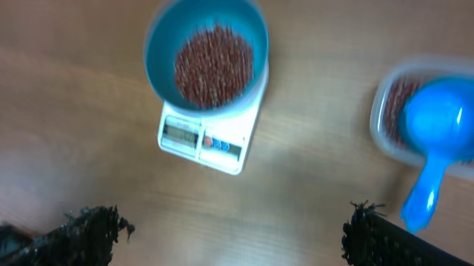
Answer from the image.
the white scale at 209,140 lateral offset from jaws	Left by 4.2 centimetres.
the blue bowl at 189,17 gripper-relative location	Left by 6.7 centimetres, up by 7.9 centimetres and forward by 31.1 centimetres.
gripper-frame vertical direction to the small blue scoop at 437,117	Down.
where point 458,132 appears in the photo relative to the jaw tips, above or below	Above.
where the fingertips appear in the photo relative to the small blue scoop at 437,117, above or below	Below.
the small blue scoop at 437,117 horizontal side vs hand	Right.
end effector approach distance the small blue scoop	20.5 centimetres.
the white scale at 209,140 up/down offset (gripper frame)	Down by 10.1 centimetres.
